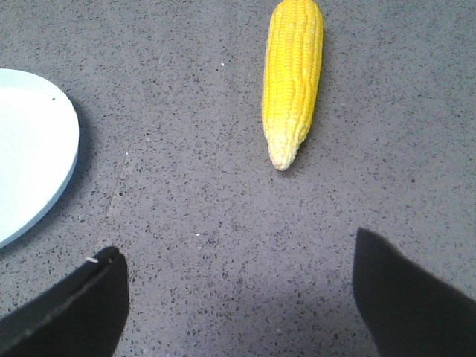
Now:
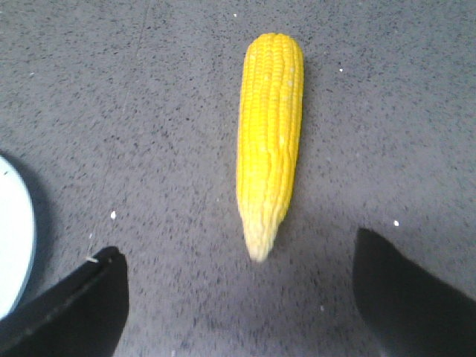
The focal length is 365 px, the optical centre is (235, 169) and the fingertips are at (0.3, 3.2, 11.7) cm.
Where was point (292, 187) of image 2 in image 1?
[313, 114]
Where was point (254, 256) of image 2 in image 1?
[278, 164]
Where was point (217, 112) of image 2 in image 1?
[243, 66]
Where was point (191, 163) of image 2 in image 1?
[219, 103]
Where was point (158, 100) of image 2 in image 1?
[191, 55]
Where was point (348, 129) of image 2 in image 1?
[361, 83]
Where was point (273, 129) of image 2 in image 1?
[297, 62]
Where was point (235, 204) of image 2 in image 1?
[258, 135]
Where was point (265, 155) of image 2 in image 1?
[290, 81]
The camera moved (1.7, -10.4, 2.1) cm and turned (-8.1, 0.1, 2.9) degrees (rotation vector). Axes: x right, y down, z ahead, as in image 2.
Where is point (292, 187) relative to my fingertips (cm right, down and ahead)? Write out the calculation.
In image 1: (313, 114)
Lens distortion: small
With the camera's turn undone = (313, 114) rotated by (8.1, -0.1, -2.9) degrees = (311, 56)
Shift in y = 56 − 187 = -131 px
Pixels from centre = 56 − 169 = -113 px
Depth = (focal length × move down − pixels from centre × move ahead) ÷ shift = (365 × (-10.4) − (-113) × 2.1) ÷ (-131) = (-3796 − (-237.3)) ÷ (-131) = -3558.7 ÷ (-131) = 27.2 cm
Right of the camera = (x − centre x) × depth ÷ focal length = (292 − 235) × 27.2 ÷ 365 = 4.2 cm
Down from the camera = (y − centre y) × depth ÷ focal length = (187 − 169) × 27.2 ÷ 365 = 1.3 cm
Offset = (right, down, depth) − fingertips = (4.2, 1.3, 27.2) − (0.3, 3.2, 11.7) = (3.9, -1.9, 15.5) cm
If I closed now, would that point be between the fingertips? no
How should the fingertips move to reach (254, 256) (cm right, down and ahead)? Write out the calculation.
In image 1: (278, 164)
Lens distortion: small
With the camera's turn undone = (278, 164) rotated by (8.1, -0.1, -2.9) degrees = (276, 110)
Shift in y = 110 − 256 = -146 px
Pixels from centre = 110 − 169 = -59 px
Depth = (focal length × move down − pixels from centre × move ahead) ÷ shift = (365 × (-10.4) − (-59) × 2.1) ÷ (-146) = (-3796 − (-123.9)) ÷ (-146) = -3672.1 ÷ (-146) = 25.2 cm
Right of the camera = (x − centre x) × depth ÷ focal length = (254 − 235) × 25.2 ÷ 365 = 1.3 cm
Down from the camera = (y − centre y) × depth ÷ focal length = (256 − 169) × 25.2 ÷ 365 = 6.0 cm
Offset = (right, down, depth) − fingertips = (1.3, 6.0, 25.2) − (0.3, 3.2, 11.7) = (1.0, 2.8, 13.5) cm
If I closed now, would that point be between the fingertips? no
